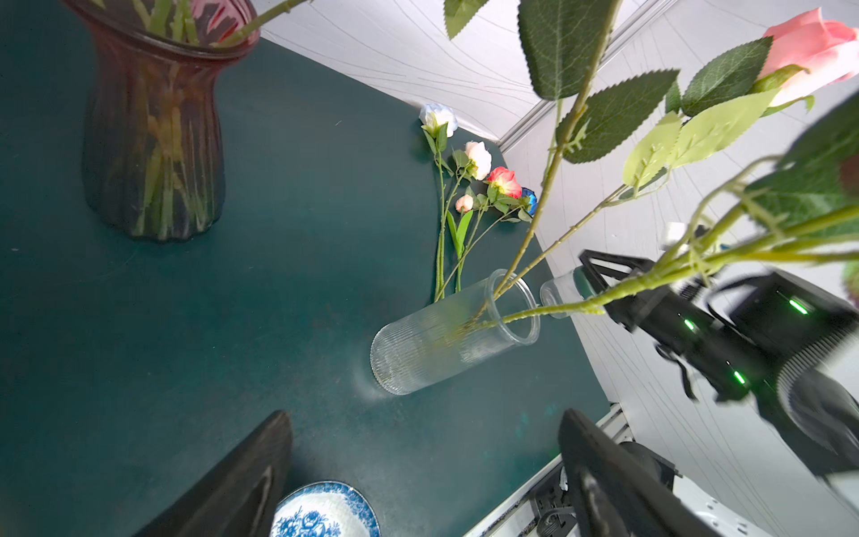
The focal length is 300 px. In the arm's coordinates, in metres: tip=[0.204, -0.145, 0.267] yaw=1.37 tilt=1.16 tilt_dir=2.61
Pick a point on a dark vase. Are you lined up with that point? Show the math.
Dark vase: at (153, 153)
Spot straight below the gripper: (253, 454)
Gap right in the picture ≈ -0.139 m
Gap up in the picture ≈ 0.178 m
Picture right, in the arm's axes = (cos(yaw), sin(yaw)) = (cos(1.37), sin(1.37)) = (0.199, 0.980)
Picture up, in the arm's axes = (-sin(yaw), cos(yaw)) = (-0.980, 0.199)
Move = gap right × picture right + gap up × picture up = -0.139 × (0.199, 0.980) + 0.178 × (-0.980, 0.199) = (-0.202, -0.101) m
Goal = tip + move = (0.204, -0.145) + (-0.202, -0.101) = (0.002, -0.246) m
Length of the move = √((-0.202)² + (-0.101)²) = 0.226 m
Lined up (within 0.02 m)? 0.226 ≥ 0.02, so no
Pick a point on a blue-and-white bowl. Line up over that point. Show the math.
Blue-and-white bowl: at (326, 509)
Spot straight below the gripper: (253, 454)
Gap right in the picture ≈ 0.066 m
Gap up in the picture ≈ -0.039 m
Picture right, in the arm's axes = (cos(yaw), sin(yaw)) = (cos(1.37), sin(1.37)) = (0.199, 0.980)
Picture up, in the arm's axes = (-sin(yaw), cos(yaw)) = (-0.980, 0.199)
Move = gap right × picture right + gap up × picture up = 0.066 × (0.199, 0.980) + (-0.039) × (-0.980, 0.199) = (0.051, 0.057) m
Goal = tip + move = (0.204, -0.145) + (0.051, 0.057) = (0.255, -0.088) m
Length of the move = √(0.051² + 0.057²) = 0.076 m
Lined up before the move (within 0.02 m)? 0.076 ≥ 0.02, so no
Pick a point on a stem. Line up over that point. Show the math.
Stem: at (243, 36)
Spot straight below the gripper: (253, 454)
Gap right in the picture ≈ -0.104 m
Gap up in the picture ≈ 0.205 m
Picture right, in the arm's axes = (cos(yaw), sin(yaw)) = (cos(1.37), sin(1.37)) = (0.199, 0.980)
Picture up, in the arm's axes = (-sin(yaw), cos(yaw)) = (-0.980, 0.199)
Move = gap right × picture right + gap up × picture up = -0.104 × (0.199, 0.980) + 0.205 × (-0.980, 0.199) = (-0.222, -0.061) m
Goal = tip + move = (0.204, -0.145) + (-0.222, -0.061) = (-0.018, -0.206) m
Length of the move = √((-0.222)² + (-0.061)²) = 0.230 m
Lined up before the move (within 0.02 m)? 0.230 ≥ 0.02, so no
